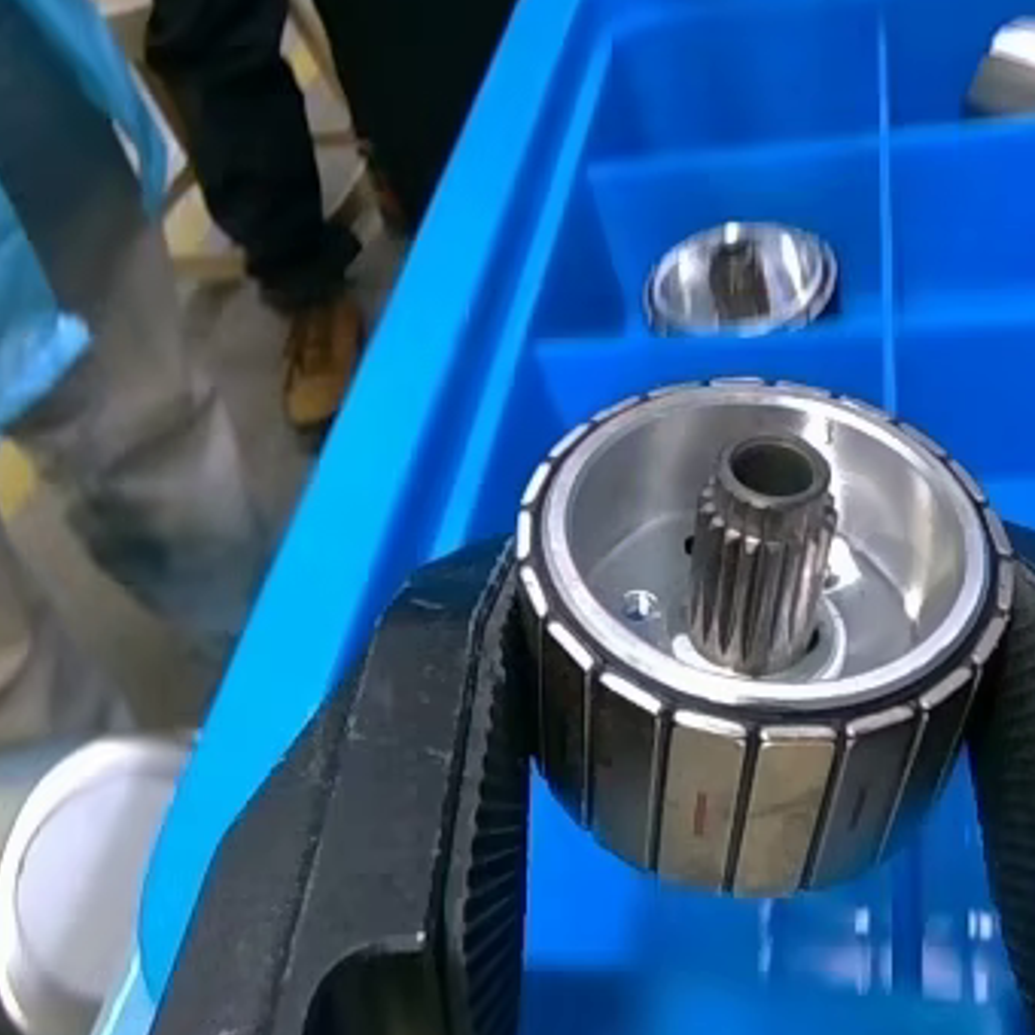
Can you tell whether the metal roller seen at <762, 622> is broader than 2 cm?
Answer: Yep.
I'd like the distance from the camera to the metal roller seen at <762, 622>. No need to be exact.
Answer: 8 cm from the camera.
